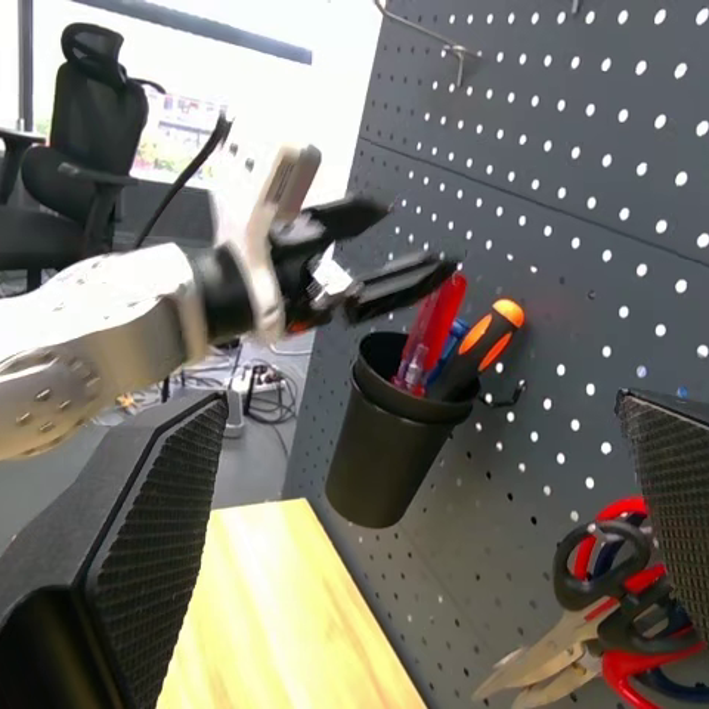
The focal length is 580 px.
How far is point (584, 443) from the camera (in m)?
0.332
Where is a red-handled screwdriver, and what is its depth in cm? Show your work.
Pixel: (486, 340)
Endpoints: (436, 398), (518, 305)
Size in the image = √((518 − 436)² + (398 − 305)²) = 124 px
Actual size ≈ 7.8 cm
Distance = focal length × actual size ÷ size in the image = 580 × 7.8 ÷ 124 = 36.5 cm
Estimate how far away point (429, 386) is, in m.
0.376
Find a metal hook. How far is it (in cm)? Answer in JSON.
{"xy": [454, 48], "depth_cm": 43.6}
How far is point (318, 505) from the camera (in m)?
0.709
